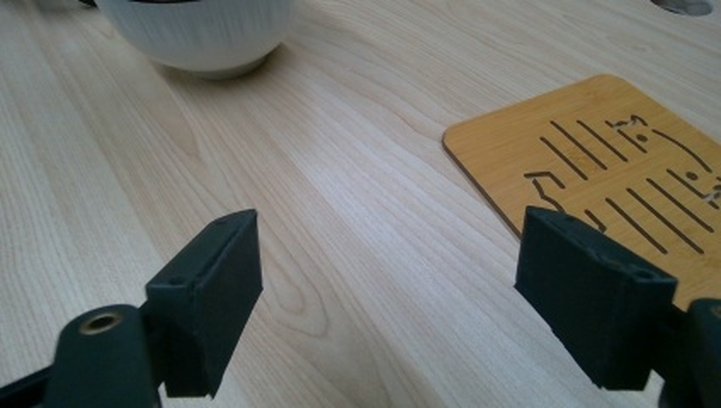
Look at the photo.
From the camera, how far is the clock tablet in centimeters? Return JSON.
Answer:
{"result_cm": null}
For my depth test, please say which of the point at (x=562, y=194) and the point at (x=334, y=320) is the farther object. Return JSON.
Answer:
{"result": "point at (x=562, y=194)"}
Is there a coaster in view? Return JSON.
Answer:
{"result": true}
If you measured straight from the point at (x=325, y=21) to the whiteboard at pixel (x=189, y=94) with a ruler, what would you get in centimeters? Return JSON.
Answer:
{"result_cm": null}
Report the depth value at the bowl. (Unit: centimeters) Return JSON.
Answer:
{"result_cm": 18.0}
